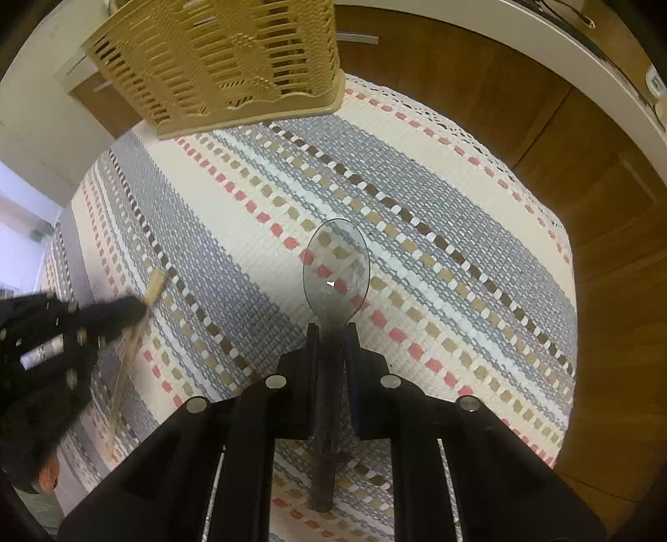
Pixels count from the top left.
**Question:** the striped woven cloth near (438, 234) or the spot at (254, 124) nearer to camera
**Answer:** The closer one is the striped woven cloth near (438, 234).

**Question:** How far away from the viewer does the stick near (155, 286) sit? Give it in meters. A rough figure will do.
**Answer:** Looks like 0.15m.

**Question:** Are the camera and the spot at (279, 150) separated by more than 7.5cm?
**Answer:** yes

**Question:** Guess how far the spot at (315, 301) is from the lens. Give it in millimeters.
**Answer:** It's roughly 136mm from the lens.

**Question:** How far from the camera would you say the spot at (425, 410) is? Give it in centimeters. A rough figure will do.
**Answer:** Estimated at 7cm.

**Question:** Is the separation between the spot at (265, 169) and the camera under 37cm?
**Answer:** yes

